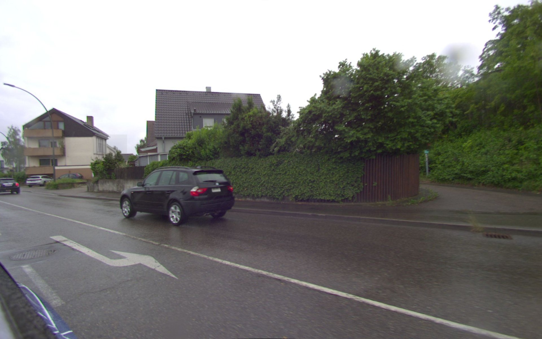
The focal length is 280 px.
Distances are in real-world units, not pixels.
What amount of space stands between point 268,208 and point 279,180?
1.26m

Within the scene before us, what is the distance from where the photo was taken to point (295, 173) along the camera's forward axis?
11059 millimetres

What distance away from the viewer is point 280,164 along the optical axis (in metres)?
11.4

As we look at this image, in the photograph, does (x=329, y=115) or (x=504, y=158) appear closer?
(x=329, y=115)

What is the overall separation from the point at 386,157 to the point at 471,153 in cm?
751

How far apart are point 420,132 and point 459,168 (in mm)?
6292

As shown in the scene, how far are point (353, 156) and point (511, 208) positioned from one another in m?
4.76

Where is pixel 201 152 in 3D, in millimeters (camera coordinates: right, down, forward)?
(-3255, -784, 13954)

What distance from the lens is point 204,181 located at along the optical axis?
24.2 ft

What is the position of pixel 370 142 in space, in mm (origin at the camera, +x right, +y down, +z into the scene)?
(3505, -855, 9538)

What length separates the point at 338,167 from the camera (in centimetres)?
1041

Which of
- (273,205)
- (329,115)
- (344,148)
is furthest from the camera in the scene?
(273,205)

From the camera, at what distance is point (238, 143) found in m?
12.8

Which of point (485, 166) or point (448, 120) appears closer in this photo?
point (448, 120)

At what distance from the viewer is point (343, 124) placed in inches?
396

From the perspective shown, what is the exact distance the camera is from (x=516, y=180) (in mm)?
11707

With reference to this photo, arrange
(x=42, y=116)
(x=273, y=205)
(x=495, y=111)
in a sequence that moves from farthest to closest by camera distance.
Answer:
(x=42, y=116) > (x=495, y=111) > (x=273, y=205)

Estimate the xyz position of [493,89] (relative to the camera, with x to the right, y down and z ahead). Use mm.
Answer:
(11855, -4025, 14764)

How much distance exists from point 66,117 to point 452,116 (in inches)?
1984

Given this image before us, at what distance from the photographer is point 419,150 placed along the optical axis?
10426 mm

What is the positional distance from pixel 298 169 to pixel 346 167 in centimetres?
182

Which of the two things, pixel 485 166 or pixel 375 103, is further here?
pixel 485 166

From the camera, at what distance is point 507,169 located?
12.0 m
